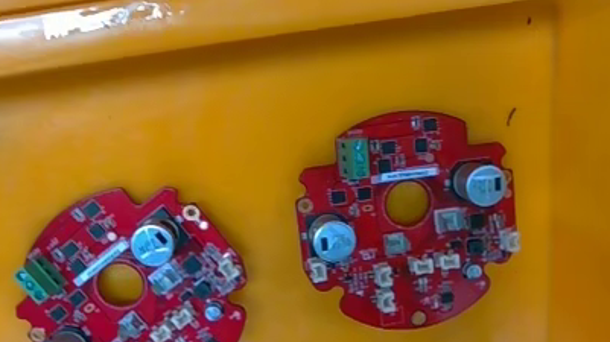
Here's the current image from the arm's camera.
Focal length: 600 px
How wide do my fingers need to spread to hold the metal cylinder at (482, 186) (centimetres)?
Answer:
1.9 centimeters.
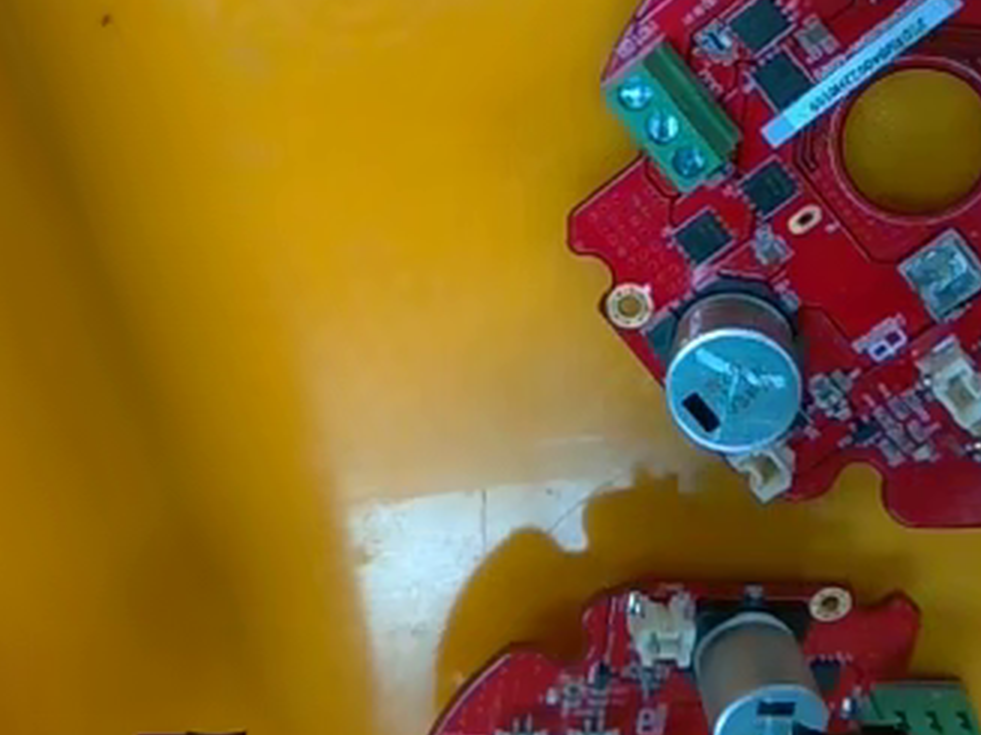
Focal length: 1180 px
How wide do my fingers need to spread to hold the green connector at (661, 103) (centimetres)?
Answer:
1.6 centimeters.
